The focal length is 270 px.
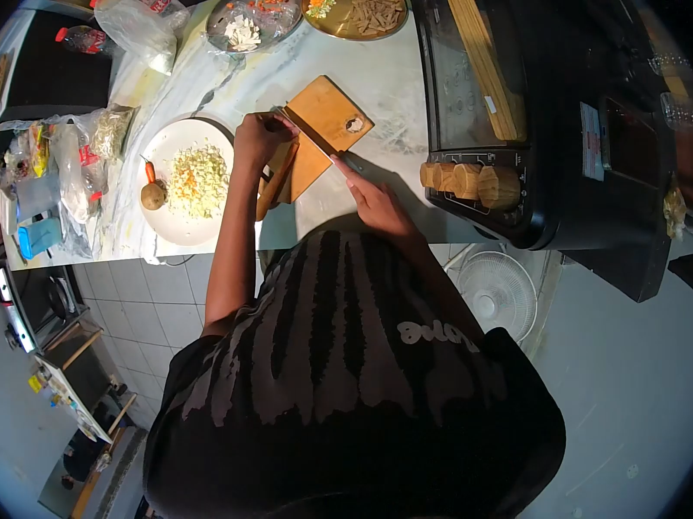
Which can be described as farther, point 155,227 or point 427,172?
point 155,227

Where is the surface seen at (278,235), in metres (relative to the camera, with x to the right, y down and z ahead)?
(-0.130, -0.047, 0.499)

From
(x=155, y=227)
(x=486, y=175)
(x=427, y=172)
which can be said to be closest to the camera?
(x=486, y=175)

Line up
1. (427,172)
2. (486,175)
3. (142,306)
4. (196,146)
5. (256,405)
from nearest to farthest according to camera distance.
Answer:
1. (256,405)
2. (486,175)
3. (427,172)
4. (196,146)
5. (142,306)

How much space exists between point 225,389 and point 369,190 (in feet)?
1.088

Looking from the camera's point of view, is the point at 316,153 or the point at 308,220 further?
the point at 308,220

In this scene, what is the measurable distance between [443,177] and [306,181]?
0.241 metres

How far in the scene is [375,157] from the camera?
1.489ft

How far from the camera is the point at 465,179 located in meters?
0.254

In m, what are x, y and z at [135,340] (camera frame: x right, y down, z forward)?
(-1.855, 0.707, 1.730)

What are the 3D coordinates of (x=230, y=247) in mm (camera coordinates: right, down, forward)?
(-164, -18, 353)

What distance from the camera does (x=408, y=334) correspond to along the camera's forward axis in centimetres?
22.6

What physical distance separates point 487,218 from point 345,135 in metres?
0.283

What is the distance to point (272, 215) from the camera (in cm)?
48.7

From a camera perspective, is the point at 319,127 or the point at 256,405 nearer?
the point at 256,405

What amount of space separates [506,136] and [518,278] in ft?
3.599

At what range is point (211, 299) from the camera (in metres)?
0.353

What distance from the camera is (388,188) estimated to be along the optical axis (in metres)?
0.402

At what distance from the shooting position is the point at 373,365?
20.2cm

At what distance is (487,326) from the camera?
45.49 inches

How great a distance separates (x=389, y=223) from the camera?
39.5 cm

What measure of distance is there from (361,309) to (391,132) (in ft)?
1.097

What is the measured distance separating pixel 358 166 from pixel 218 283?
0.306 metres
